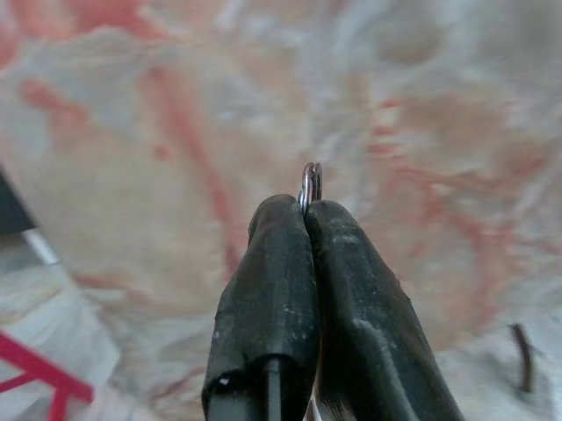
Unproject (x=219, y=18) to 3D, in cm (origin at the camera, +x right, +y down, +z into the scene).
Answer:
(-3.9, -12.2, 22.5)

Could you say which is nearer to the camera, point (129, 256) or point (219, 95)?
point (219, 95)

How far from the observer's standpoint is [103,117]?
238 millimetres

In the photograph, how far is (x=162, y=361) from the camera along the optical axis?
0.392 meters

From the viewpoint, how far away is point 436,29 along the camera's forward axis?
27.0 cm

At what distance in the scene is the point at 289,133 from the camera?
0.284 m

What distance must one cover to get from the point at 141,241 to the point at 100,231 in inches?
1.30

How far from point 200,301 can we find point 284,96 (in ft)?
0.715

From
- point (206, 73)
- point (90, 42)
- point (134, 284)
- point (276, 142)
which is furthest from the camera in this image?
point (134, 284)

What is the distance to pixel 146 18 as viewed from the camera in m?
0.214

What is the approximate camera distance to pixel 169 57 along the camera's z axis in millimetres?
229

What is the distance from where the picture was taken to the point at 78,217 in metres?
0.272

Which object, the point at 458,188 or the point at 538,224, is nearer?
the point at 458,188

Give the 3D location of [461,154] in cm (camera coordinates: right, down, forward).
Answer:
(18.3, -5.3, 35.1)

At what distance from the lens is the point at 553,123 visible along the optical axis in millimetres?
364

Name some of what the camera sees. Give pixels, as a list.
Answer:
- thin metal key ring (311, 182)

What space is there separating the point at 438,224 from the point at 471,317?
0.795 ft

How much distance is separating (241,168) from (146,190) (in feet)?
0.250
